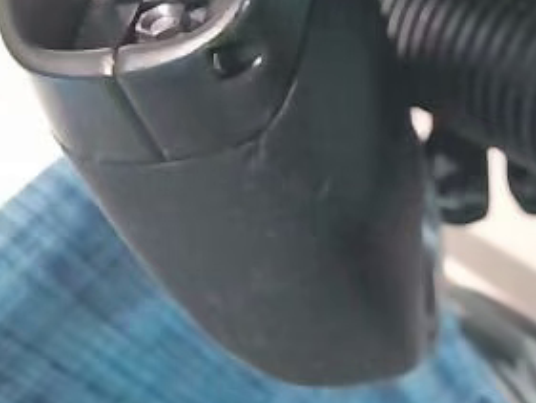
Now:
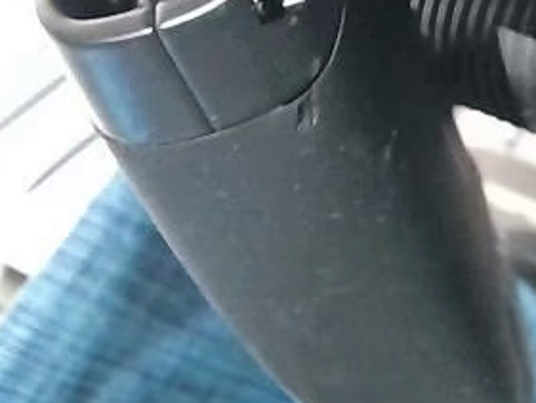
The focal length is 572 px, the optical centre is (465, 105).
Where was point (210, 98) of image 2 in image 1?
moved
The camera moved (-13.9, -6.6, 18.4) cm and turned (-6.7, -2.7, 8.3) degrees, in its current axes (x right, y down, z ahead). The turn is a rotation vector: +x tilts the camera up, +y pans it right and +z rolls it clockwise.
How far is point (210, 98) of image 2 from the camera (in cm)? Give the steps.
Match in image 1: it moved, so can't triangulate
Estimated depth ~ 6.3 cm
